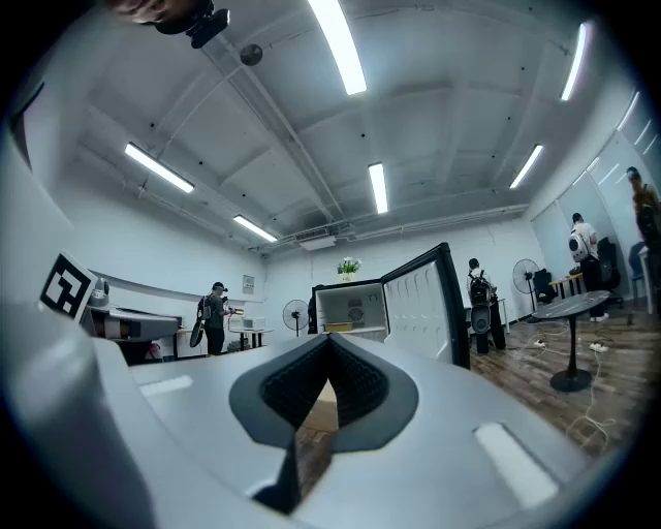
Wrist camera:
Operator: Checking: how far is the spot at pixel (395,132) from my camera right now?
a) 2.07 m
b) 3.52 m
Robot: a
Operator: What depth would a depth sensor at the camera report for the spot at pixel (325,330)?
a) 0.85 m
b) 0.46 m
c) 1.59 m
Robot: a
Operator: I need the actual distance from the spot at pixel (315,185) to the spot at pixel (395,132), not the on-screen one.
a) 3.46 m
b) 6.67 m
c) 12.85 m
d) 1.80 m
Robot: d
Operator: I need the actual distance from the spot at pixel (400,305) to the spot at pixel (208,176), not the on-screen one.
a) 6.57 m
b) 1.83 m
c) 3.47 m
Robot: c
